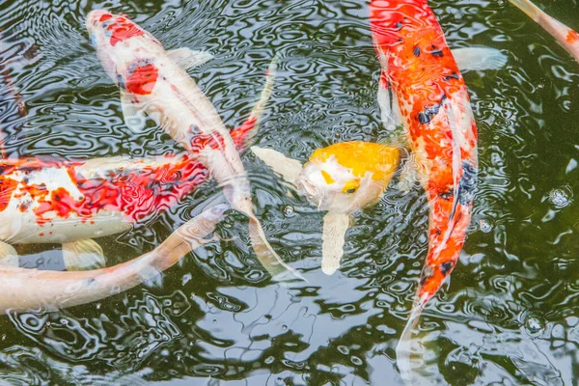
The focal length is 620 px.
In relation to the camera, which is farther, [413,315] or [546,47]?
[546,47]

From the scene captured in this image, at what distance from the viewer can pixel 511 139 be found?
387cm

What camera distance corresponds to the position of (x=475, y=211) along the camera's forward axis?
140 inches

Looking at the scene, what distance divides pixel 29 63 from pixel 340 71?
213cm

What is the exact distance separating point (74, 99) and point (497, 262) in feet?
9.35

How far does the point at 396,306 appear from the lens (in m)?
3.30

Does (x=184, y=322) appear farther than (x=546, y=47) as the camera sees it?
No

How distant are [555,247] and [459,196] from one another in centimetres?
63

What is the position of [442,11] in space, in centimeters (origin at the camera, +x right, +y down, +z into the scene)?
(109, -129, 445)

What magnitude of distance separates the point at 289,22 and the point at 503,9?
1.53m

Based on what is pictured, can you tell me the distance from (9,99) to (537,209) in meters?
3.41

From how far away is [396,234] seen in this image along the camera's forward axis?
3.52 m

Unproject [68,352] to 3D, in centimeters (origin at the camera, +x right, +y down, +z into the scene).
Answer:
(-116, 83, 326)

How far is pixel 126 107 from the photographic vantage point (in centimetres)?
405

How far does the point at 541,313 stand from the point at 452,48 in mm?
1910

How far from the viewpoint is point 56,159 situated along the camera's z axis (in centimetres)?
387

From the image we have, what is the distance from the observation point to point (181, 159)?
3777mm

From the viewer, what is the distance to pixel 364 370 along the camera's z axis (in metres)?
3.13

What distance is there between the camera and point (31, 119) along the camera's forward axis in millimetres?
4047

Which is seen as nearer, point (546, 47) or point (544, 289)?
point (544, 289)

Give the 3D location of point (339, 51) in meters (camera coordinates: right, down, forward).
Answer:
(0.34, -0.97, 4.30)
